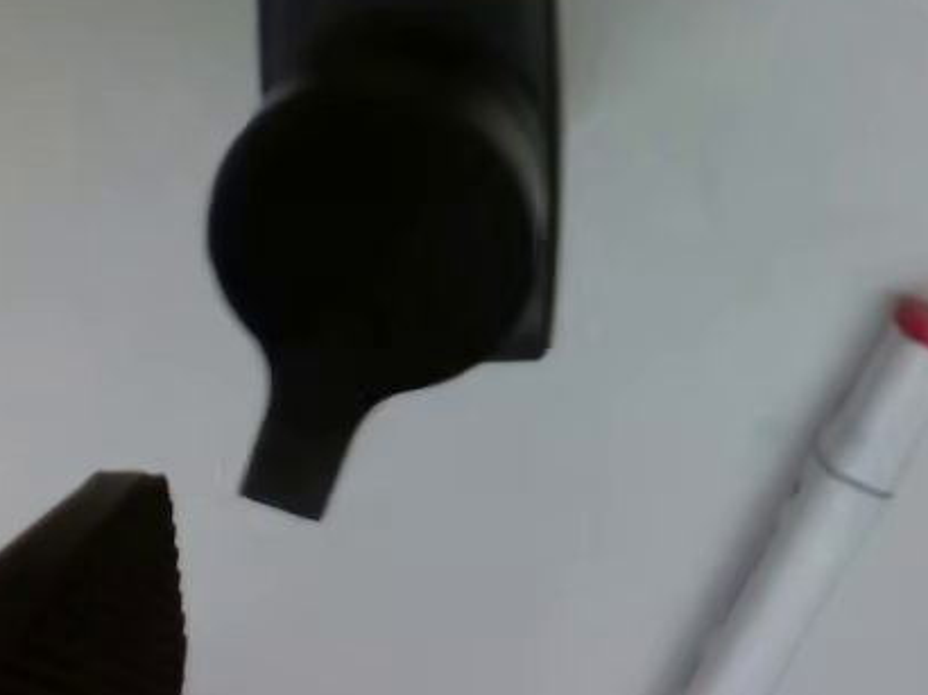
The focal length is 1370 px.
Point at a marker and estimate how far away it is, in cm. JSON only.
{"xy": [861, 451], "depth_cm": 28.4}
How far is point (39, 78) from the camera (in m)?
0.258
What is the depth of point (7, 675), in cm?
8.8
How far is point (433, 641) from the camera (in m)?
0.300
